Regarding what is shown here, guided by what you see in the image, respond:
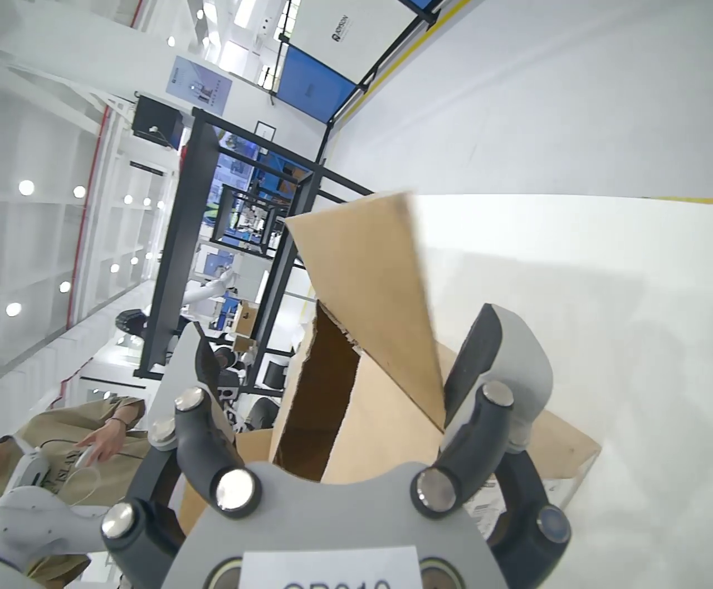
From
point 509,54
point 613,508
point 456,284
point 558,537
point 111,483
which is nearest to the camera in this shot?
point 558,537

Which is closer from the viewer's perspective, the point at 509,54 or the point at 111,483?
the point at 111,483

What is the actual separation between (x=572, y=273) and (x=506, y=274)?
71 millimetres

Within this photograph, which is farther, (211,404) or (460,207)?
(460,207)

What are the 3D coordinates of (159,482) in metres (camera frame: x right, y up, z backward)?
(-0.051, -0.050, -0.071)

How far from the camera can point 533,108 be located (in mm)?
1068

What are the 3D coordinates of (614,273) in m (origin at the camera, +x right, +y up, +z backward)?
(0.224, 0.019, -0.211)

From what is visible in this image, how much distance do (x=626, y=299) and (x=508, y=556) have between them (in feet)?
0.782

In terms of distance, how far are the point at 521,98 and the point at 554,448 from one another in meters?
1.529

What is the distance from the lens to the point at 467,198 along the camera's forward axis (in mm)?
402

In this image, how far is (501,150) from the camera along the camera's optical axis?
46.25 inches

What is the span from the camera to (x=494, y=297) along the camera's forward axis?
1.033 feet

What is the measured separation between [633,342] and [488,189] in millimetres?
1194

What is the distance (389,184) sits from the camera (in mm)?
2115

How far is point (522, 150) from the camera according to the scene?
1073 millimetres

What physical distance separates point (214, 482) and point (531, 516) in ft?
0.254

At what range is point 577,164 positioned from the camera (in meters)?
0.850

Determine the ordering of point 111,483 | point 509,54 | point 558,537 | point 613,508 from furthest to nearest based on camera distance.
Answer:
point 509,54 > point 111,483 > point 613,508 > point 558,537

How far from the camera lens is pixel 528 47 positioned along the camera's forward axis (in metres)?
1.166

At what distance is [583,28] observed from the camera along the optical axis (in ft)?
2.992

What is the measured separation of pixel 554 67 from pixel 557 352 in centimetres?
144.0

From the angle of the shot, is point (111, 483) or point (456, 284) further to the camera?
point (111, 483)

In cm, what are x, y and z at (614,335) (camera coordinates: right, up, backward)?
(21.3, -3.1, -20.2)
